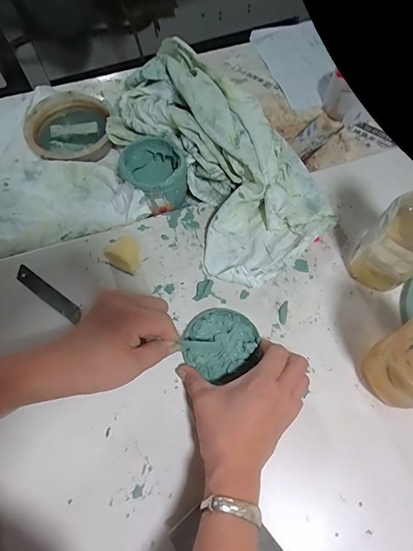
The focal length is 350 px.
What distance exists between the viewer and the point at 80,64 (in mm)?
1347

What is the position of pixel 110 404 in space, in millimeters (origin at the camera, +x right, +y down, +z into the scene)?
(-101, 135, 369)

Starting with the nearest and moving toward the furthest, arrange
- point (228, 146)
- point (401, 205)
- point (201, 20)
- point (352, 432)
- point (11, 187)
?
point (401, 205) → point (352, 432) → point (228, 146) → point (11, 187) → point (201, 20)

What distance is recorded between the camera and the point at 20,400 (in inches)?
11.37

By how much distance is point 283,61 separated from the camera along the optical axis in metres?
0.619

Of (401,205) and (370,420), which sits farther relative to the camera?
(370,420)

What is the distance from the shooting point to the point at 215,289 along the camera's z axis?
419mm

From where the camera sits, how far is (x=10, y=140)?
52.4 centimetres

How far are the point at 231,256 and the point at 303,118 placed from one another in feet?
0.972

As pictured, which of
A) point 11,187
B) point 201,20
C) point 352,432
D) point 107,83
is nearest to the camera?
point 352,432

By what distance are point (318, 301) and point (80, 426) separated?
0.965ft

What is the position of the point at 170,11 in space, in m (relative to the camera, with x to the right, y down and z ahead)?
(-0.130, -0.967, 1.294)

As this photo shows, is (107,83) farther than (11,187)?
Yes

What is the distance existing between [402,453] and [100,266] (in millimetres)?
384

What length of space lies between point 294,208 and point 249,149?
0.099m

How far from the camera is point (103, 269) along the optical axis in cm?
42.9

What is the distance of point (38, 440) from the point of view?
0.356 meters

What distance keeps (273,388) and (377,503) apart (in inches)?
5.96

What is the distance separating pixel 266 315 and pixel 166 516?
22.3 cm

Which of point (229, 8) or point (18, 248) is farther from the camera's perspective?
point (229, 8)

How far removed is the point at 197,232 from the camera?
0.451m

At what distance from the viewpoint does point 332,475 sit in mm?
344

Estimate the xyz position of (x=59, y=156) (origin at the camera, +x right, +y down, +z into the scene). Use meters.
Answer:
(-0.203, -0.164, 0.486)
